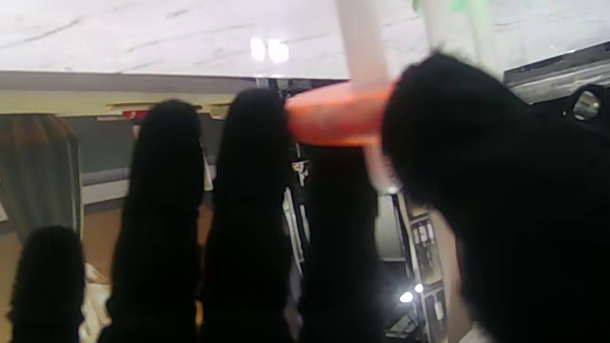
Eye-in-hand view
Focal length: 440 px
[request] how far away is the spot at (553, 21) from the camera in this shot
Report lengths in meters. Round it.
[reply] Somewhere near 0.54 meters.
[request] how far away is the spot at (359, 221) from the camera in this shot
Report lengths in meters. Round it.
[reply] Somewhere near 0.12 meters.
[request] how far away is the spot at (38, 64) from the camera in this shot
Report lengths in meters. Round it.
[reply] Somewhere near 0.29 meters.
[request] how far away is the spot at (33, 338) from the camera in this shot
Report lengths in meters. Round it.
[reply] Somewhere near 0.10 meters.
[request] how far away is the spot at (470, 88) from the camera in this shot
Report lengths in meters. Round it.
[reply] Somewhere near 0.08 meters.
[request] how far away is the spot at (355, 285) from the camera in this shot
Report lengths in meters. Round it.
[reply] Somewhere near 0.12 meters.
